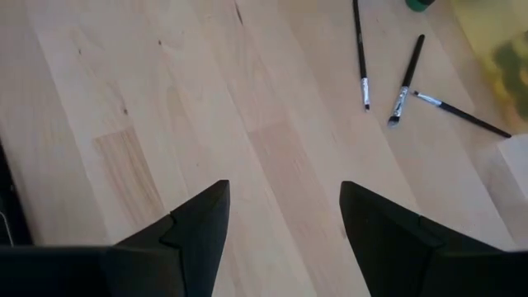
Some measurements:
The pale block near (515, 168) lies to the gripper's right.
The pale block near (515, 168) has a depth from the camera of 32.2 cm.
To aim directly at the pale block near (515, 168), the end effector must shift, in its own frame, down.
